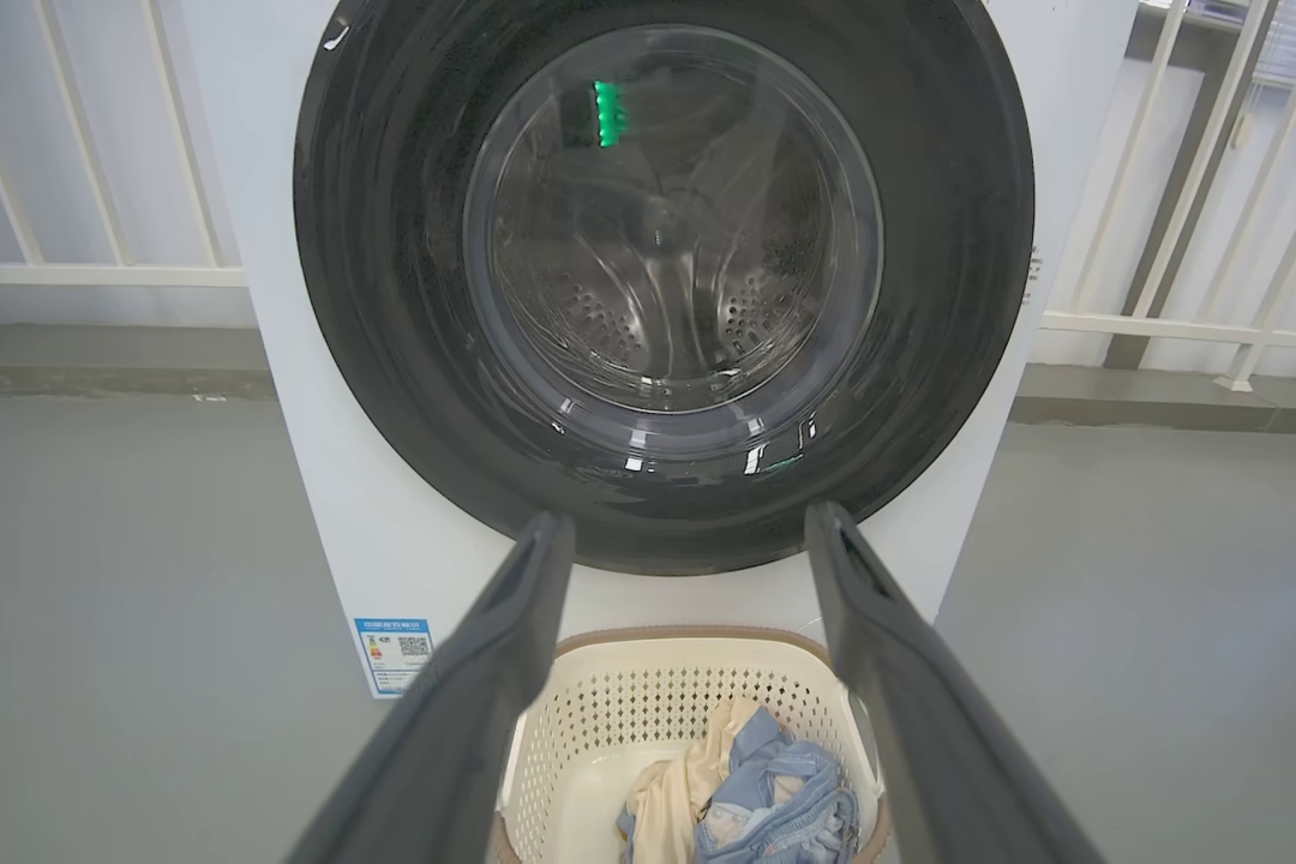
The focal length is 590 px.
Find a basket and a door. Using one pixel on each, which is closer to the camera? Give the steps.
Basket: pixel (588, 721), depth ≈ 54.1 cm
Door: pixel (960, 240), depth ≈ 38.2 cm
Compare the depths: 38.2 < 54.1
Answer: door
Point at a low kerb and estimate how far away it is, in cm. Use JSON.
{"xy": [1235, 402], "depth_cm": 132.3}
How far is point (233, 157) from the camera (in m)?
0.348
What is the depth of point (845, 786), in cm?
46.8
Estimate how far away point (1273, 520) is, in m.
1.017
